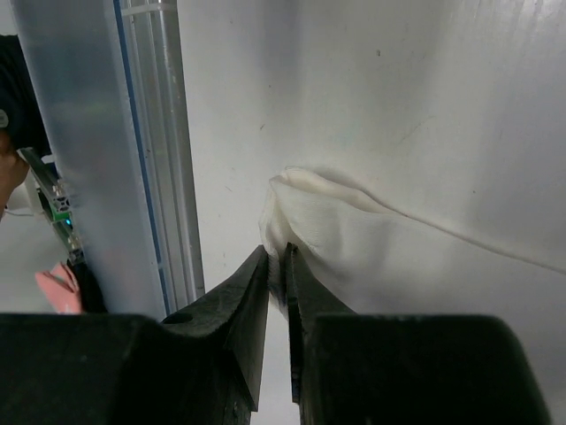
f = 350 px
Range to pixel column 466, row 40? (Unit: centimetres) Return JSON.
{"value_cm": 9.2}

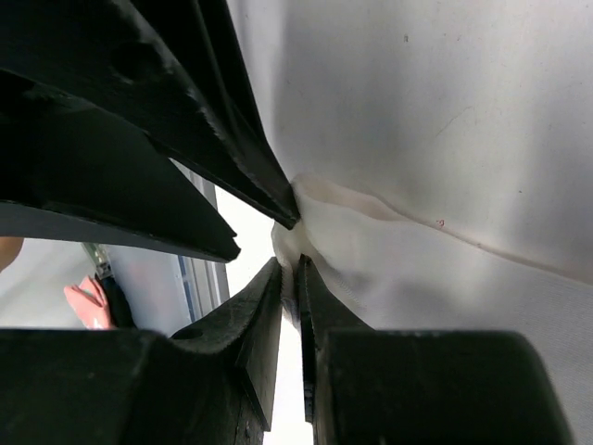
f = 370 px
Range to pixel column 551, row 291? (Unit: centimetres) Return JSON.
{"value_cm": 9.4}

